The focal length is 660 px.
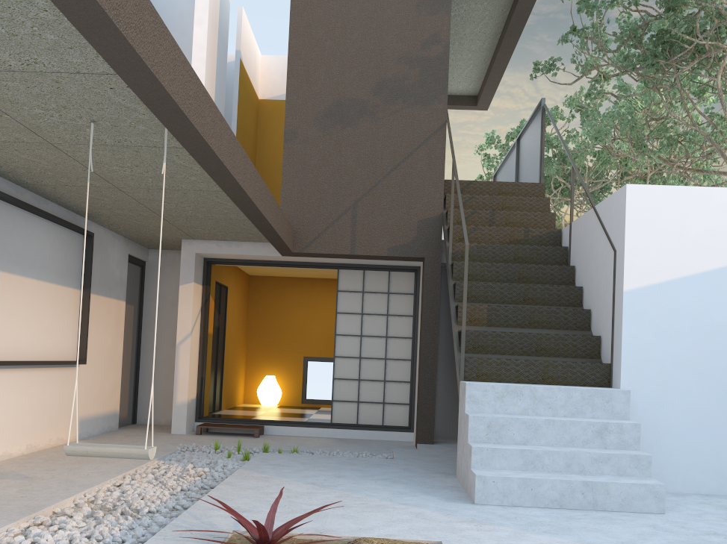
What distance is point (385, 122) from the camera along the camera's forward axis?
7.29m

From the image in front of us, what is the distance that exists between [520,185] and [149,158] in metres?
4.35

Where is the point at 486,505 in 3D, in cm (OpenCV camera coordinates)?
(75, 143, 394)

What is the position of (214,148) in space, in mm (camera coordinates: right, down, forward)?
(-828, -686, 3747)

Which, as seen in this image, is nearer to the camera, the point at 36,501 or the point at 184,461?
the point at 36,501

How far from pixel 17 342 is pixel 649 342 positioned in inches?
193

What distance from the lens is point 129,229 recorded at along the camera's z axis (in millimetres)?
7010

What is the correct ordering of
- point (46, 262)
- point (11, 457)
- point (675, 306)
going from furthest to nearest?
point (46, 262)
point (11, 457)
point (675, 306)

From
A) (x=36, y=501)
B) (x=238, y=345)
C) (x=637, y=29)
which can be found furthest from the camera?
(x=238, y=345)

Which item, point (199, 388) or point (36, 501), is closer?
point (36, 501)

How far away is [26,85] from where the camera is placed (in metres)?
3.30

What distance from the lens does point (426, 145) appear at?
7248mm

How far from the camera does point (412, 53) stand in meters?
7.39

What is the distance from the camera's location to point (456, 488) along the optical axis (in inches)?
175

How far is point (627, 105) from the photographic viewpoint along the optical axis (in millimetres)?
9628

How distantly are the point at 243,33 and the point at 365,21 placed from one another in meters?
2.96

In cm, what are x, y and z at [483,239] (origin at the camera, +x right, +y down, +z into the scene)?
(119, -32, 662)

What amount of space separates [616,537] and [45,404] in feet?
15.7

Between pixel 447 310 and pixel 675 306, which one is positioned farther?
pixel 447 310

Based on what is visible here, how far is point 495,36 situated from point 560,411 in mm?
6013

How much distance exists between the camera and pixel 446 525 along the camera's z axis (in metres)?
3.39

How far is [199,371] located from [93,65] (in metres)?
5.10

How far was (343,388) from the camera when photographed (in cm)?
769
